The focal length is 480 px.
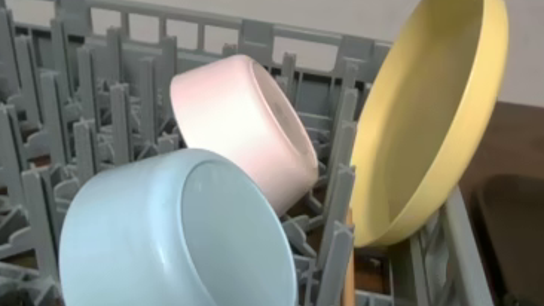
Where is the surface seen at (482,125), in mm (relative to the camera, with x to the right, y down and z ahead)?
(100, -13, 232)

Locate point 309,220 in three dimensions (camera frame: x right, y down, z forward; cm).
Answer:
(2.8, 5.0, 35.6)

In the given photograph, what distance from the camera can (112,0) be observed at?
1.576 ft

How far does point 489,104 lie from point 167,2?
1.467ft

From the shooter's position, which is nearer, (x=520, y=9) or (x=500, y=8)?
(x=500, y=8)

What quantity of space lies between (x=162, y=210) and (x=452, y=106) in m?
0.196

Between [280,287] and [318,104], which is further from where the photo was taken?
[318,104]

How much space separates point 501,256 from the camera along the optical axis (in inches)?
14.39

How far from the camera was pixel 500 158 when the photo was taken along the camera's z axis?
495mm

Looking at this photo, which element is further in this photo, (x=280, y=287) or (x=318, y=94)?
(x=318, y=94)

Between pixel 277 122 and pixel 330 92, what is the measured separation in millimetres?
212

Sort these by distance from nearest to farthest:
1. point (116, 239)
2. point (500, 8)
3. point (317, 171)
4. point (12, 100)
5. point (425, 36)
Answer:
1. point (116, 239)
2. point (500, 8)
3. point (317, 171)
4. point (425, 36)
5. point (12, 100)

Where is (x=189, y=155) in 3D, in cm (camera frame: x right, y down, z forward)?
(-3.7, 0.1, 21.8)

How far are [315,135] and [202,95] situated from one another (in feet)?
0.658

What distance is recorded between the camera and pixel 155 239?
0.180 m

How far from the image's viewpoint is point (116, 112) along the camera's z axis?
1.135ft

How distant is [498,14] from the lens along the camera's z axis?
0.242 meters

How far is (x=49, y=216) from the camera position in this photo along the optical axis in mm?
262

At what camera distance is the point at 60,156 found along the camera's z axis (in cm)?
37.5

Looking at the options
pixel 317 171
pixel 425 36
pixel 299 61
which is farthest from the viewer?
pixel 299 61

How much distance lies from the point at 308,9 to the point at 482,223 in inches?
12.46

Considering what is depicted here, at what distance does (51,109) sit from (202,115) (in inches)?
5.79

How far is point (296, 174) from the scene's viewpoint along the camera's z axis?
0.287m
